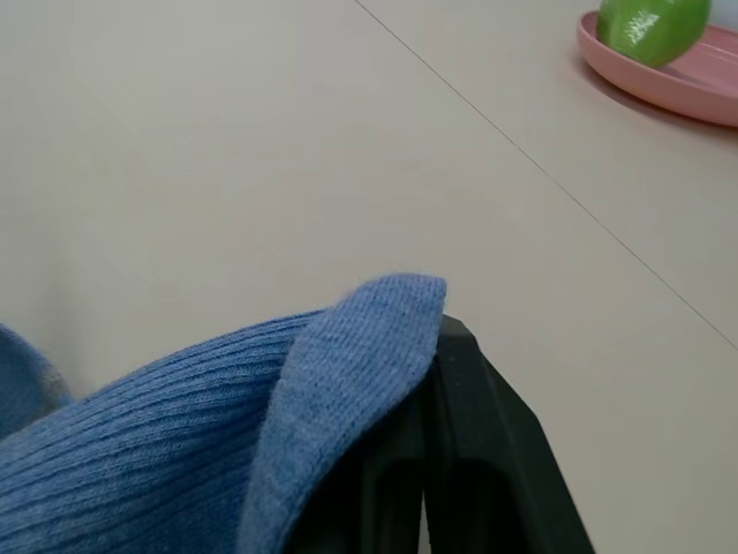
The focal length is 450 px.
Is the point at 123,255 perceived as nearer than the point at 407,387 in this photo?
No

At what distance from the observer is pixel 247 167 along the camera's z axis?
219mm

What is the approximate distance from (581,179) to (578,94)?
0.404ft

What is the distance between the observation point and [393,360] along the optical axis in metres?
0.064

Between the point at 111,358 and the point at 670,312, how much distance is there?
219 mm

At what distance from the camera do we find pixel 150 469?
6.8cm

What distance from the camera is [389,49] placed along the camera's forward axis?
0.350m

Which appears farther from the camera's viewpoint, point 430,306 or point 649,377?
point 649,377

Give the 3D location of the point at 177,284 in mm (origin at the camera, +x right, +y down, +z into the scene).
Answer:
(-70, 3, 164)

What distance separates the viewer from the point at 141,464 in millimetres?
67

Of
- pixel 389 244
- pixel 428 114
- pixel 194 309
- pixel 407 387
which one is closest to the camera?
pixel 407 387

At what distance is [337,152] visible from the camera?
23.9 cm

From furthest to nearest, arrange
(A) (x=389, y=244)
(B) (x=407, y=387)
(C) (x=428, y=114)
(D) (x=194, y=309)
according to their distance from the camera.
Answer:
1. (C) (x=428, y=114)
2. (A) (x=389, y=244)
3. (D) (x=194, y=309)
4. (B) (x=407, y=387)

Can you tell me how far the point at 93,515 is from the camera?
0.063 meters

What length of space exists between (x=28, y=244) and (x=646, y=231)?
0.280 metres

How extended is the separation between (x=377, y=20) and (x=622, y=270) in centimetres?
31.0

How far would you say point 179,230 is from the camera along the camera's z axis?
0.601 ft

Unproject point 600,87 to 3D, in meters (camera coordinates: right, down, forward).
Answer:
(0.185, -0.151, 0.356)

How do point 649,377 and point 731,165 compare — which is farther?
point 731,165

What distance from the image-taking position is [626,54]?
32.8 centimetres

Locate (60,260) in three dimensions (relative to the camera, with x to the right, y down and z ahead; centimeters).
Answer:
(-11.4, -0.6, 16.5)

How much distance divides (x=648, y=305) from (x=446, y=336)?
167mm

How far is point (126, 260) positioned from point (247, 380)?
0.119 meters
